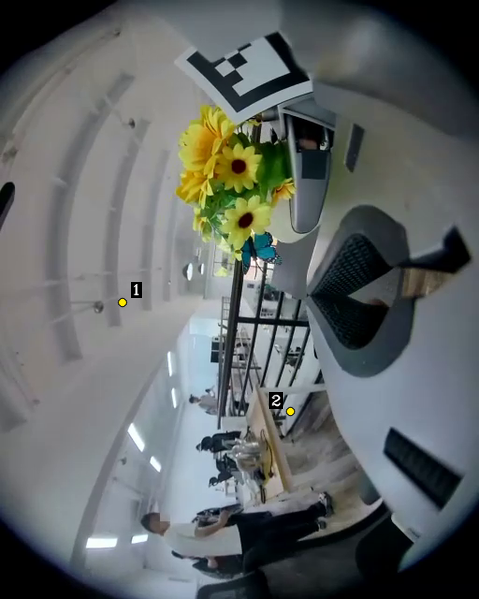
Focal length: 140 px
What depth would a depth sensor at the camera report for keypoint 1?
Close to 10.7 ft.
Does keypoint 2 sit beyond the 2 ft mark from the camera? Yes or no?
Yes
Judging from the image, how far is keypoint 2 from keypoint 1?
My estimate is 14.5 ft.
